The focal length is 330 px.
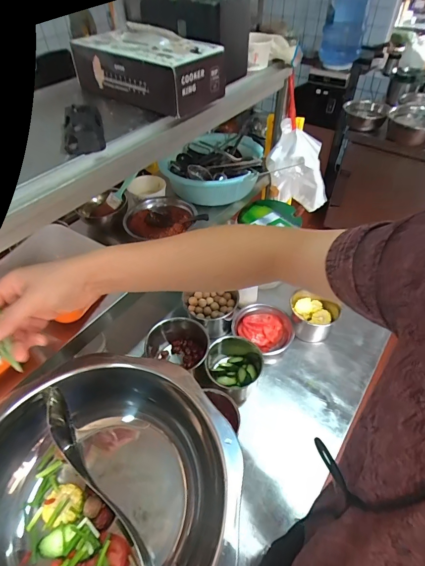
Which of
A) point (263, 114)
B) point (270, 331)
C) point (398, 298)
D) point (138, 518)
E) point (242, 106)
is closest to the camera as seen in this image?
point (398, 298)

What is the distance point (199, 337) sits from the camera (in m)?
0.905

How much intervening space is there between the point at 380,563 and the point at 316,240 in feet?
1.006

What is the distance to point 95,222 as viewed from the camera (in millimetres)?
758

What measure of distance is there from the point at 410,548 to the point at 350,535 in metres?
0.109

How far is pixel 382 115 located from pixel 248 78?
4.374 ft

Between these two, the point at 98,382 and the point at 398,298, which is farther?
the point at 98,382

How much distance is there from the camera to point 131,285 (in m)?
0.439

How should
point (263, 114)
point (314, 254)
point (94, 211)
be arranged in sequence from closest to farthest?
point (314, 254) → point (94, 211) → point (263, 114)

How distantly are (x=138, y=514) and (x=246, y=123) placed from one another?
8.320 feet

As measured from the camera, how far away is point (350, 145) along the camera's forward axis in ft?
5.543

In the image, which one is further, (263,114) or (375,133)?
(263,114)

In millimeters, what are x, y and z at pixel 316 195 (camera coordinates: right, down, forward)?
(291, -247, 928)

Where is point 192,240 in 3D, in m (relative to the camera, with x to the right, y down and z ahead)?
(-0.026, -0.055, 0.432)

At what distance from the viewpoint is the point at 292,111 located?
836 millimetres

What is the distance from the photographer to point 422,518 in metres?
0.233

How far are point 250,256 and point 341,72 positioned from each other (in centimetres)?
197.2

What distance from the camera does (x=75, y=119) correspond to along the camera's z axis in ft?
1.516

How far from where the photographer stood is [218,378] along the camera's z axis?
0.813 metres

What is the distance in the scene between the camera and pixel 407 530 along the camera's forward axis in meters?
0.242

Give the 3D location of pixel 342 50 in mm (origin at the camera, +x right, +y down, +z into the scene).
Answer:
(689, -1233, 1754)

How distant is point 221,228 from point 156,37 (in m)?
0.345

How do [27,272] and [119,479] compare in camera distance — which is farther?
[119,479]
